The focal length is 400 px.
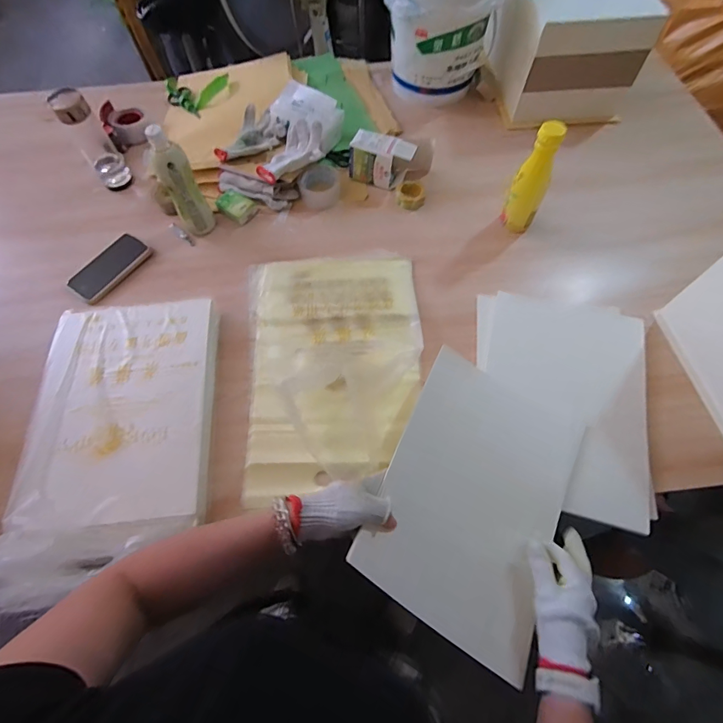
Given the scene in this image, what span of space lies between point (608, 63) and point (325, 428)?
982mm

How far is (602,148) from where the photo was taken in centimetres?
92.3

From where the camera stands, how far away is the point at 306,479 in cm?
61.9

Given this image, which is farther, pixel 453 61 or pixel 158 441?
pixel 453 61

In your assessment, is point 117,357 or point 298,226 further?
point 298,226

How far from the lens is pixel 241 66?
1.007 m

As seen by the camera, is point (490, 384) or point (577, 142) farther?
point (577, 142)

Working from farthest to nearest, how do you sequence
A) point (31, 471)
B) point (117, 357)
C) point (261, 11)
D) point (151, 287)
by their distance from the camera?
point (261, 11) > point (151, 287) > point (117, 357) > point (31, 471)

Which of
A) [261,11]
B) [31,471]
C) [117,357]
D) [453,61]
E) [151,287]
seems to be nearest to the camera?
[31,471]

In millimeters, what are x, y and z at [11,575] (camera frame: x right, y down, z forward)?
(-452, 277, 511)

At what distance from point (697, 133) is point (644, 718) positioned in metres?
1.549

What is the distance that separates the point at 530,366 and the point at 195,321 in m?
0.591

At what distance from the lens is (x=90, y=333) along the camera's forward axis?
697 millimetres

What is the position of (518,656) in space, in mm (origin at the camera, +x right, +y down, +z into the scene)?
(187, 352, 472)

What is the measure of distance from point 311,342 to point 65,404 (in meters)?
0.407

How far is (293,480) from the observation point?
620 mm

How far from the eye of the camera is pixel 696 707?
1041 mm

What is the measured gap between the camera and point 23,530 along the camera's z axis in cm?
53.8

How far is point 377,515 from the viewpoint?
43.2 cm

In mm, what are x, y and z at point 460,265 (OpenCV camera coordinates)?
(195, -190, 781)

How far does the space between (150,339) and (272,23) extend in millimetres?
940

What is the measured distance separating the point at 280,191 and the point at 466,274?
1.439 ft

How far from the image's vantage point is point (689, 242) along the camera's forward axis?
755 mm
